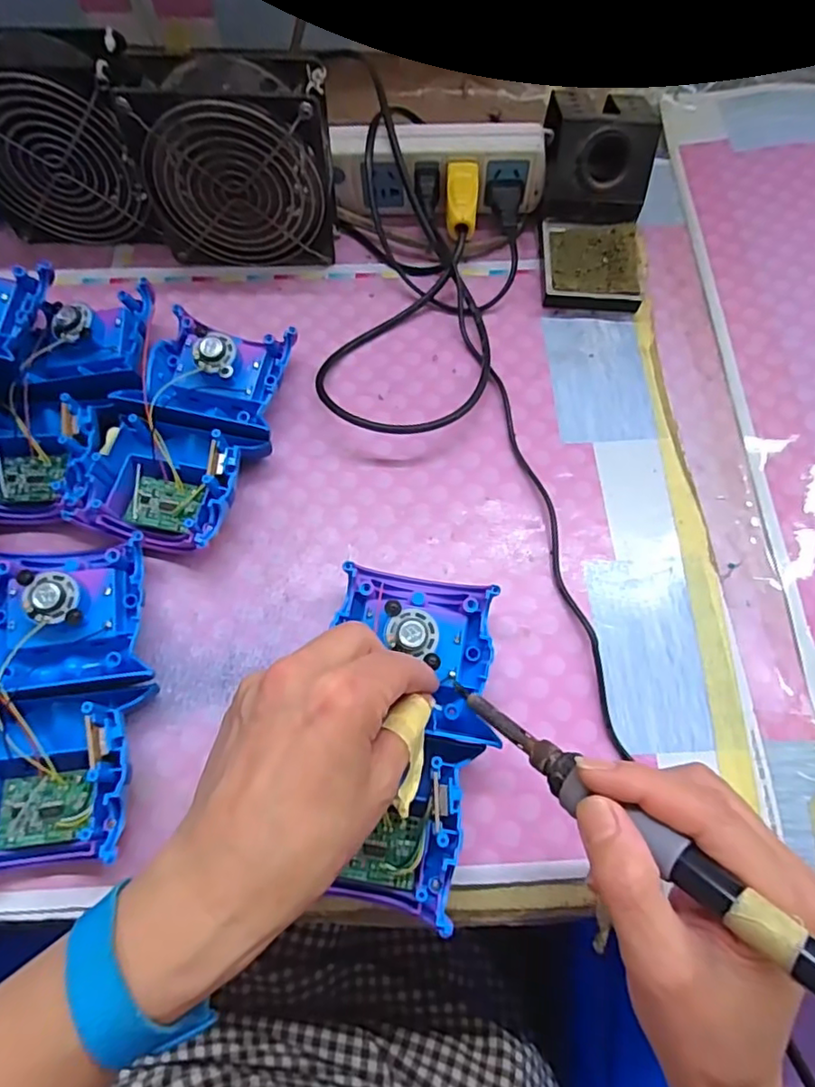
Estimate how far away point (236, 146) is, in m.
0.377
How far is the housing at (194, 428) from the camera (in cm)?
36.6
